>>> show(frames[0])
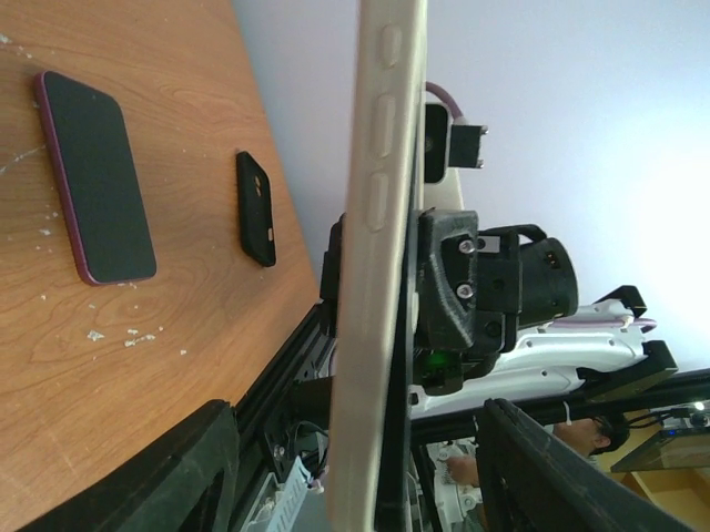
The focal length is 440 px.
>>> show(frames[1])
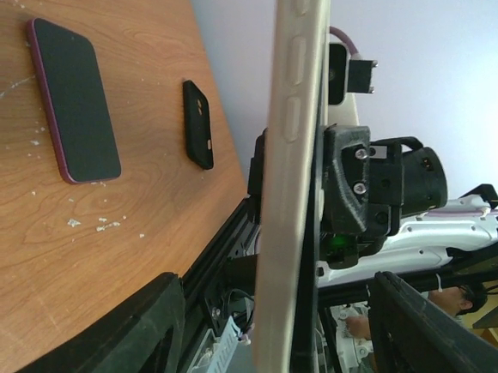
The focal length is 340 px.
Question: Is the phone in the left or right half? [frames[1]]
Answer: left

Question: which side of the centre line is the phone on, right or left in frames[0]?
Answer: left

